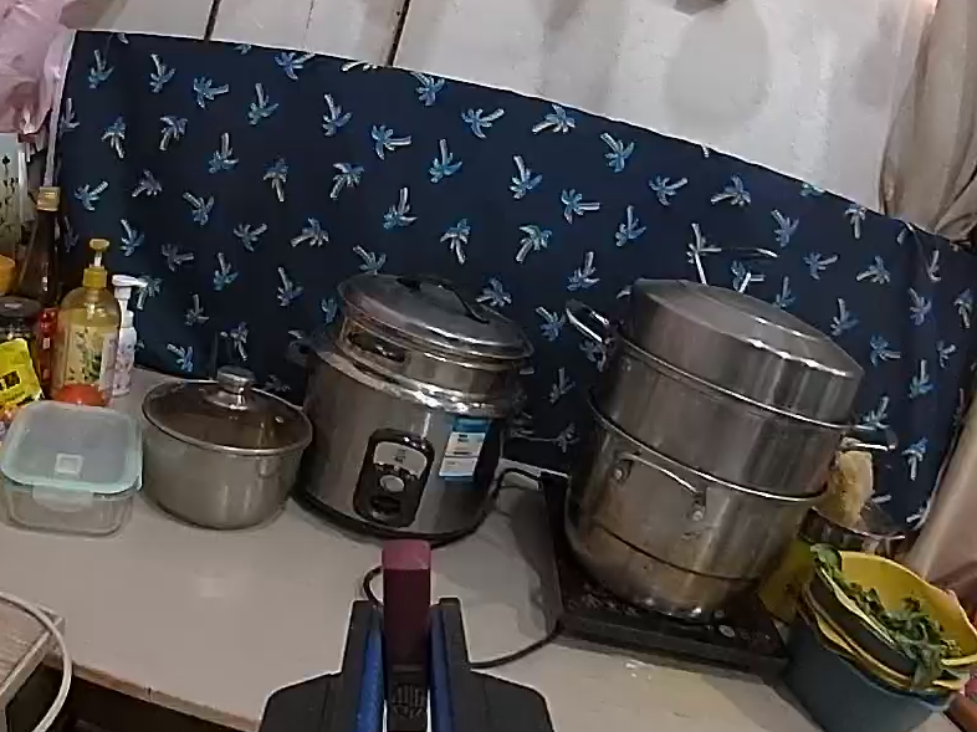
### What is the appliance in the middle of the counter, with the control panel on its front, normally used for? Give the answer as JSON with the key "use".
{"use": "cooking rice"}

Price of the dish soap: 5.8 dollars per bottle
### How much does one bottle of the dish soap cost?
5.8 dollars

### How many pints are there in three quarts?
There are six pints in three quarts.

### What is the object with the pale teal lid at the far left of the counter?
It is a clear food storage container.

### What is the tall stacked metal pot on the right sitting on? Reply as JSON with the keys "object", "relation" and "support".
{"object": "stacked metal pot", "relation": "on", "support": "black electric cooktop"}

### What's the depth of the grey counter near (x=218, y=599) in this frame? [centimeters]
69.0

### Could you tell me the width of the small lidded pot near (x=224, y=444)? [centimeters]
17.4

